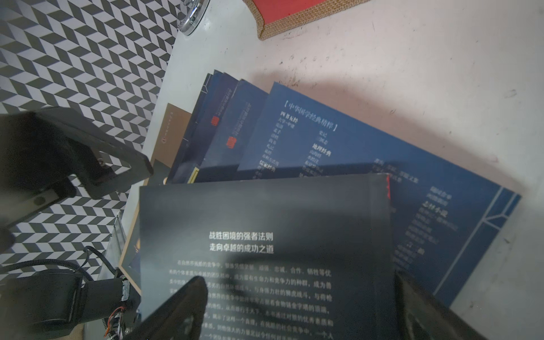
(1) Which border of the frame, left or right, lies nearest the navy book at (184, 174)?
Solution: left
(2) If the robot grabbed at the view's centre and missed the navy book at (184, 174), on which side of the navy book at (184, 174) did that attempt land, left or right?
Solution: right
